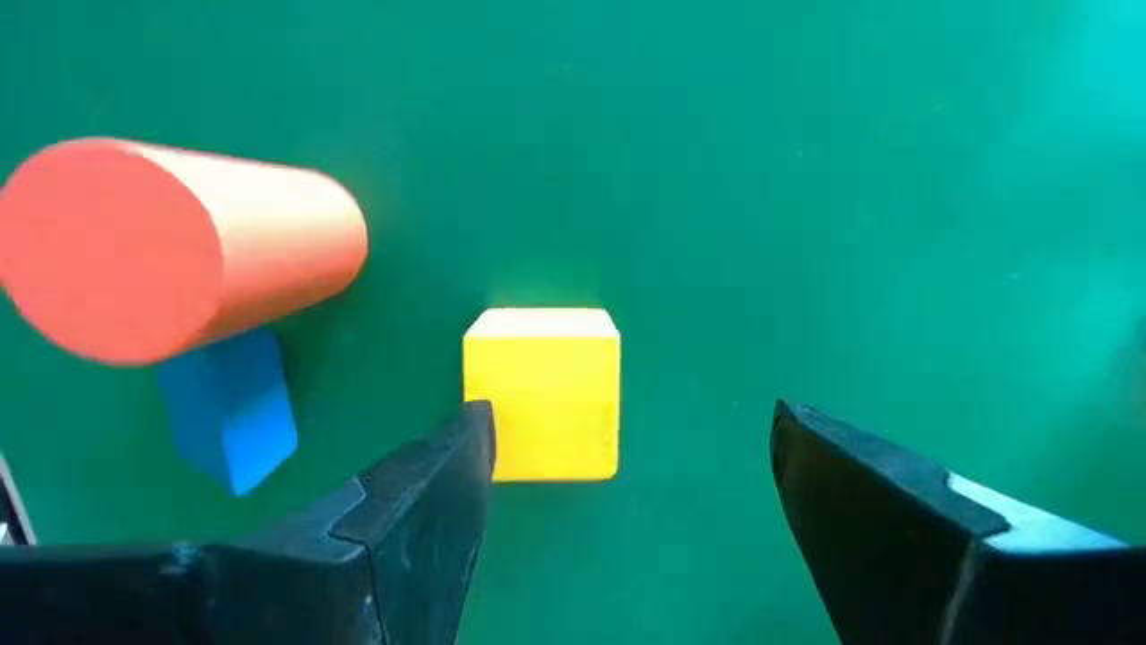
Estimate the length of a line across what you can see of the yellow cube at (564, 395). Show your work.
Actual size ≈ 3.0 cm
Endpoints: (462, 395), (620, 395)
Apparent size = 620 − 462 = 158 px
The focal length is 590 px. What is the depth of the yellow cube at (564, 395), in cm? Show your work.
Depth = focal length × actual size ÷ apparent size = 590 × 3.0 ÷ 158 = 11.2 cm
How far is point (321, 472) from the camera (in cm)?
14.2
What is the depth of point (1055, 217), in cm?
13.7
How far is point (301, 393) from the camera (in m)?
0.139
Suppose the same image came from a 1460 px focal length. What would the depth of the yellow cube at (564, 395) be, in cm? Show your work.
Depth = focal length × actual size ÷ apparent size = 1460 × 3.0 ÷ 158 = 27.7 cm
